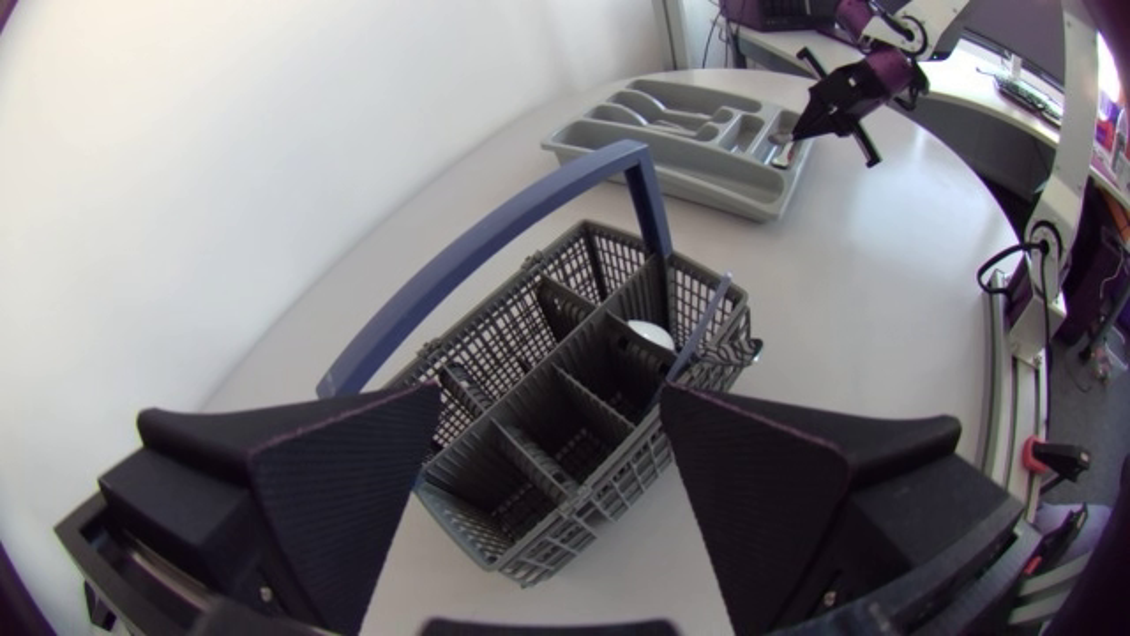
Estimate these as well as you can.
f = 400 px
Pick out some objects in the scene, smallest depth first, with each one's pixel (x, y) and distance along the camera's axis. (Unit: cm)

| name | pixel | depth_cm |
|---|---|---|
| gray dishwasher cutlery basket | [549, 430] | 27.6 |
| gray cutlery tray | [717, 149] | 47.1 |

